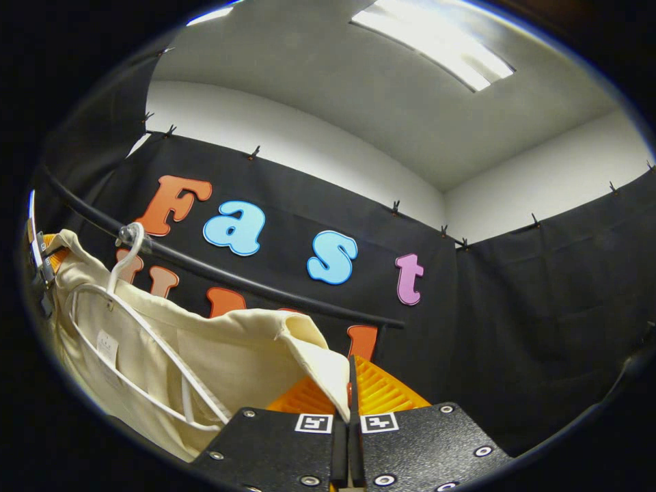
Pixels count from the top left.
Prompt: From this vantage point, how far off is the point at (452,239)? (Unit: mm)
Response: Around 1246 mm.

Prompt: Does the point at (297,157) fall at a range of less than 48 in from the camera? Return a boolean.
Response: False

